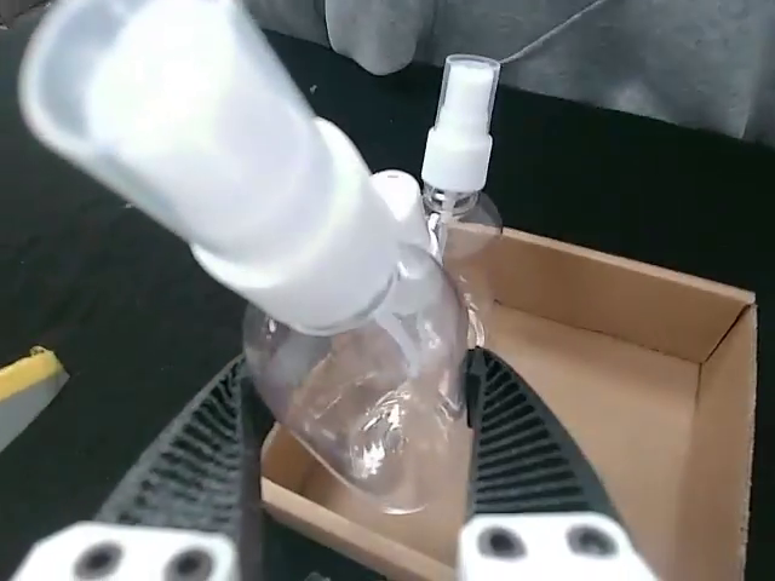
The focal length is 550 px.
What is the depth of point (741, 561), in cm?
16.8
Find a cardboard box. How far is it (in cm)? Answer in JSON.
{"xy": [638, 351], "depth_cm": 26.7}
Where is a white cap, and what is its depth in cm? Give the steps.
Pixel: (458, 145)
Edges: (451, 192), (473, 56)
Size in the image = sqrt((473 - 451)^2 + (192 - 56)^2) = 138 px
True size ≈ 4.6 cm
Distance from the camera = focal length * true size / size in the image = 550 * 4.6 / 138 = 18.3 cm
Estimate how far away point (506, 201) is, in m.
0.338
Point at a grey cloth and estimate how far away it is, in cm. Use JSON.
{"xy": [690, 63], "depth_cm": 32.0}
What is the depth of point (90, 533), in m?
0.075
